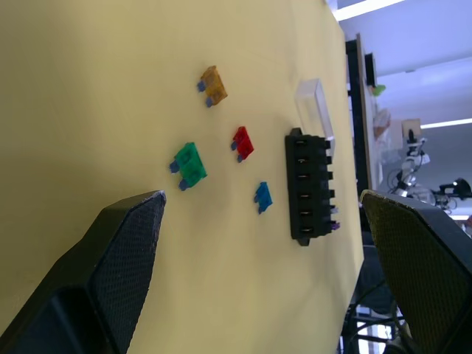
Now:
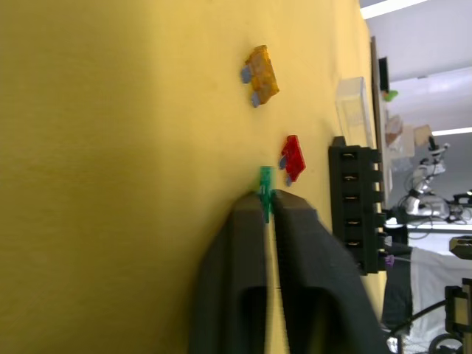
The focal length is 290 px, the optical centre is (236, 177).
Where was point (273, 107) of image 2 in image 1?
[226, 106]
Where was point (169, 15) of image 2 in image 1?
[146, 56]
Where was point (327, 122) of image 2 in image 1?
[285, 116]
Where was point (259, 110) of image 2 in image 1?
[213, 109]
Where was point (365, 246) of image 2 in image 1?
[314, 214]
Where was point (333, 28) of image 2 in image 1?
[293, 38]
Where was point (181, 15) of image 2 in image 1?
[153, 54]
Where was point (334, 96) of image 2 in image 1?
[293, 95]
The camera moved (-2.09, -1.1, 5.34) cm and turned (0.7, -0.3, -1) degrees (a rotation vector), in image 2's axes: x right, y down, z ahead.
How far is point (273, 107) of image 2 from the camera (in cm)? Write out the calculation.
In image 1: (226, 106)
Lens distortion: small
Without the rotation = (226, 106) rotated by (-0.7, 0.3, 1) degrees = (229, 110)
Disparity in x = 229 - 273 = -44 px
Pixels from centre = 229 - 236 = -7 px
Depth = (focal length * move right - pixels from centre * move ahead) / disparity = (290 * (-2.09) - (-7) * 5.34) / (-44) = (-606.1 - (-37.38)) / (-44) = -568.72 / (-44) = 12.9 cm
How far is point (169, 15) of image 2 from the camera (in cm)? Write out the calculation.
In image 1: (146, 56)
Lens distortion: small
Without the rotation = (146, 56) rotated by (-0.7, 0.3, 1) degrees = (150, 59)
Disparity in y = 59 - 15 = 44 px
Pixels from centre = 59 - 177 = -118 px
Depth = (focal length * move down - pixels from centre * move ahead) / disparity = (290 * (-1.1) - (-118) * 5.34) / 44 = (-319 - (-630.12)) / 44 = 311.12 / 44 = 7.1 cm
